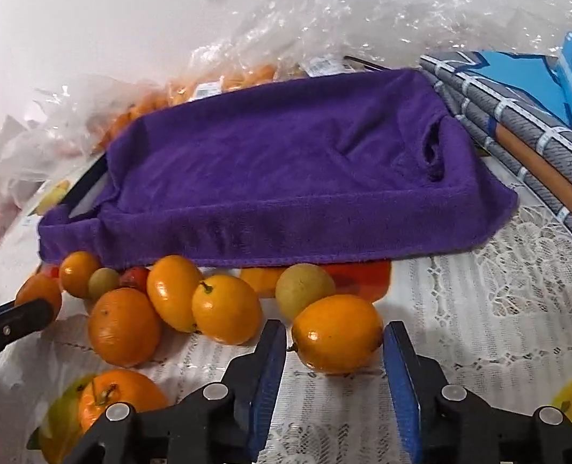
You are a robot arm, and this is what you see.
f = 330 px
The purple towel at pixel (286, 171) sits 24.4 cm from the camera.
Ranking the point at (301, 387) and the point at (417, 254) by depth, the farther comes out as the point at (417, 254).
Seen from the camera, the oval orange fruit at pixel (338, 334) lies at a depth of 11.8 cm.
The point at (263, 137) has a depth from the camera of 29.9 cm.
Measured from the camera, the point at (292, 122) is 30.7 cm away.
